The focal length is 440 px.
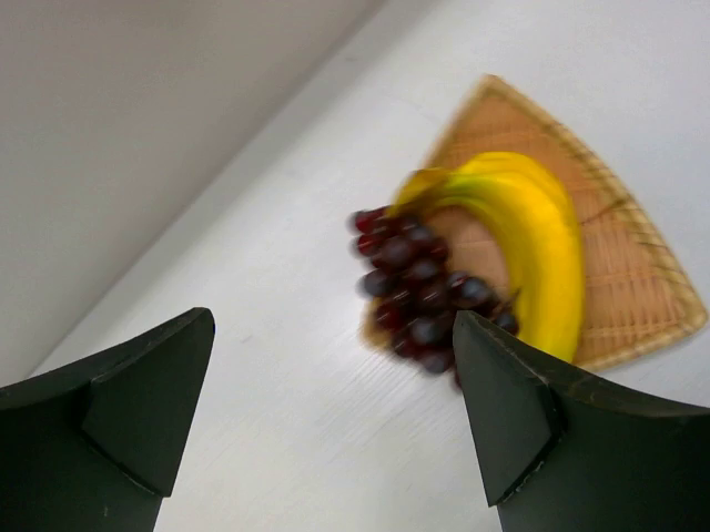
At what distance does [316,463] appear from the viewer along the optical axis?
14.77 inches

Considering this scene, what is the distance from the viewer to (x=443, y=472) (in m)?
0.340

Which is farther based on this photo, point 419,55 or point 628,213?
point 419,55

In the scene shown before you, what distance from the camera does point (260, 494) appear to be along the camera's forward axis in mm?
388

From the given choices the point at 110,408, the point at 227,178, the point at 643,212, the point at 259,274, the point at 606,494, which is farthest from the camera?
the point at 227,178

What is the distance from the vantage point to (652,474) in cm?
5.5

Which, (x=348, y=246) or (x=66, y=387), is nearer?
(x=66, y=387)

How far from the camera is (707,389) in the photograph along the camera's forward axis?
0.959ft

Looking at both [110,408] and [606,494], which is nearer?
[606,494]

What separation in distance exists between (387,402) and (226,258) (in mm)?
212

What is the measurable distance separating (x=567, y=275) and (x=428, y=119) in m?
0.198

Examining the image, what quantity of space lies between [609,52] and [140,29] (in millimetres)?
365

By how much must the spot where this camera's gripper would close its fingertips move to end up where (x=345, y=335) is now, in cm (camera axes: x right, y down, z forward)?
(0.4, 4.1, 23.6)

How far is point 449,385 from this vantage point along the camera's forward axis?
0.349m

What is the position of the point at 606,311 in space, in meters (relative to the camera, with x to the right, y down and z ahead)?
(0.182, 0.029, 0.302)

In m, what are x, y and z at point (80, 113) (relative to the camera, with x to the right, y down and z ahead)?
(-0.202, -0.119, 0.328)

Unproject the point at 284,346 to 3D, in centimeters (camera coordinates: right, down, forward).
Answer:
(-5.7, 7.0, 40.3)

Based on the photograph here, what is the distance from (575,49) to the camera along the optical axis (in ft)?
1.180

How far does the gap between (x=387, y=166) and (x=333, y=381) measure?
7.84 inches

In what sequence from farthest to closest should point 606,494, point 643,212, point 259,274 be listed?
point 259,274 → point 643,212 → point 606,494

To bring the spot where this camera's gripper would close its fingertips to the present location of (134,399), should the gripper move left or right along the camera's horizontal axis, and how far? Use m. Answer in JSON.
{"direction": "left", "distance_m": 0.042}

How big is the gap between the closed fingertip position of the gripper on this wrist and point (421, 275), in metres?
0.160

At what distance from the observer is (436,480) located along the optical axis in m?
0.341

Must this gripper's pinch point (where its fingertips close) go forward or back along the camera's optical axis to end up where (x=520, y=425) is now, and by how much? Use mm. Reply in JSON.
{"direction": "back", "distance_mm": 58}

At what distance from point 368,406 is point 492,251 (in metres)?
0.163

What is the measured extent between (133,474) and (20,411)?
0.134ft

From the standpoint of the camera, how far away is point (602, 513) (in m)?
0.066
